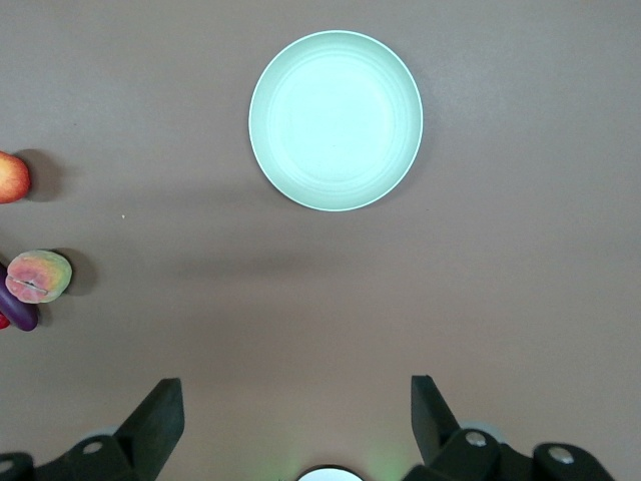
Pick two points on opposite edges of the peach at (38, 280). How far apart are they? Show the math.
Real size ≈ 7.9 cm
Edges: (38, 250), (38, 303)
Size in the image = 303 - 250 = 53 px
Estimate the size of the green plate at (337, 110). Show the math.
Real size ≈ 22.7 cm
Edges: (336, 31), (336, 210)
Size in the image = 210 - 31 = 179 px
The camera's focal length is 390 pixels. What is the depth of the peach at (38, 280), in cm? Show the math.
Depth = focal length · real size / size in the image = 390 · 7.9 / 53 = 58.1 cm
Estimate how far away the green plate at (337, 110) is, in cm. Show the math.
Depth = focal length · real size / size in the image = 390 · 22.7 / 179 = 49.5 cm
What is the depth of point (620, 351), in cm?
58.0
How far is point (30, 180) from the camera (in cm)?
57.5
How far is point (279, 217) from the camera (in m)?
0.56
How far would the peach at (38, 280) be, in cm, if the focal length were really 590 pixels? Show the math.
Depth = focal length · real size / size in the image = 590 · 7.9 / 53 = 87.9 cm
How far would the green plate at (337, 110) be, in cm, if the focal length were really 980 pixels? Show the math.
Depth = focal length · real size / size in the image = 980 · 22.7 / 179 = 124.3 cm
